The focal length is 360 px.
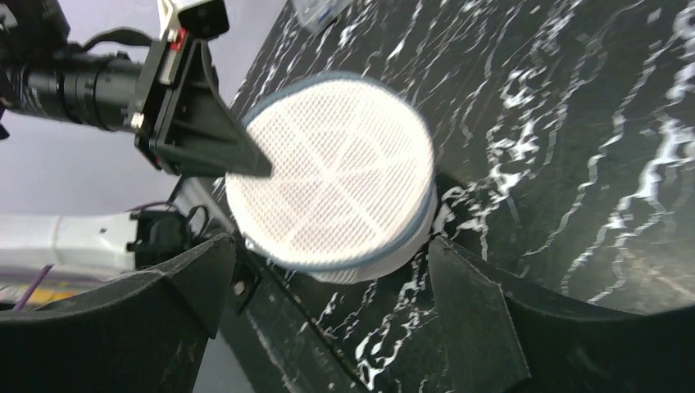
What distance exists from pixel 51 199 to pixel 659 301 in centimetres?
86.5

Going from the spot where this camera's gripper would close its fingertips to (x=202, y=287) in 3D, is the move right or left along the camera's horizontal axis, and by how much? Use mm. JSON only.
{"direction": "left", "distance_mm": 38}

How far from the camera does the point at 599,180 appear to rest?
277 mm

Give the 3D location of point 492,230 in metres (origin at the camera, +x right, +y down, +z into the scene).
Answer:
(0.130, 0.027, 0.319)

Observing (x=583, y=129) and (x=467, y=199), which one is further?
(x=467, y=199)

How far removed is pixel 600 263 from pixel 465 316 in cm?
22.2

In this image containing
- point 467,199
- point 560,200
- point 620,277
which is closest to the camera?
point 620,277

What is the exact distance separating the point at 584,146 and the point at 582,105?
39 millimetres

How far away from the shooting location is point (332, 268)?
24.0cm

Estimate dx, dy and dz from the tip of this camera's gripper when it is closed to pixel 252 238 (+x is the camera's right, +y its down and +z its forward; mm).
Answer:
(-60, 10, 103)

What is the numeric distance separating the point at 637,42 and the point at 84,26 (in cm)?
75.2

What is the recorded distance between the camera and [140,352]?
0.078 m

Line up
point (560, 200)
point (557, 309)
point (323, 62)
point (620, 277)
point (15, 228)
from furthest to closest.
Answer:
point (323, 62), point (15, 228), point (560, 200), point (620, 277), point (557, 309)

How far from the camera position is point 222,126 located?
0.903ft

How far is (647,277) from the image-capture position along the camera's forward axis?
24.1 centimetres

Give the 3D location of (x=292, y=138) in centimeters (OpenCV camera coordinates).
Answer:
(-4.5, -4.9, 28.6)

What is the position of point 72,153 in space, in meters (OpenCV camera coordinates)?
(-0.503, -0.085, 0.641)

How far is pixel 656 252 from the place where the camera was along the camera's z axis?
0.794ft

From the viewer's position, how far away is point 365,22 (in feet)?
1.759

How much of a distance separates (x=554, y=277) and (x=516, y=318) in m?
0.245

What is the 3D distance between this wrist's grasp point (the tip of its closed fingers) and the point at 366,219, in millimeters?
103

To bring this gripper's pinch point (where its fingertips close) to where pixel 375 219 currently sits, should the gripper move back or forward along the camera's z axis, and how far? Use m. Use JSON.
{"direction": "forward", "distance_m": 0.098}

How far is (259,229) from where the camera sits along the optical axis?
0.840 ft

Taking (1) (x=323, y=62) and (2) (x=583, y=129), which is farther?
(1) (x=323, y=62)

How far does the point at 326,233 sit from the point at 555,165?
0.673 ft

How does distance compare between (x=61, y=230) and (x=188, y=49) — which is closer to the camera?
(x=188, y=49)

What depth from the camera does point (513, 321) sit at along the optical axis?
72mm
